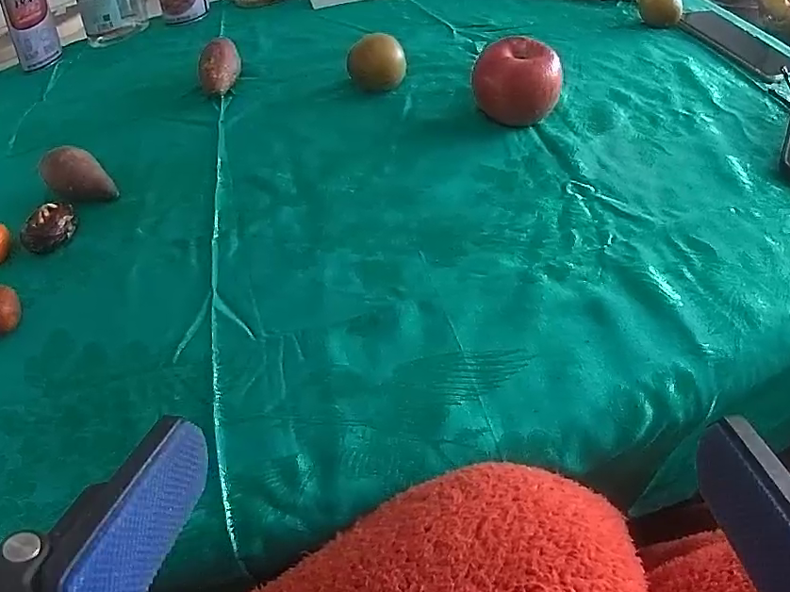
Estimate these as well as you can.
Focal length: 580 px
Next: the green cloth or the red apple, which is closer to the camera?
green cloth
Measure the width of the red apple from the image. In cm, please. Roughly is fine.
7
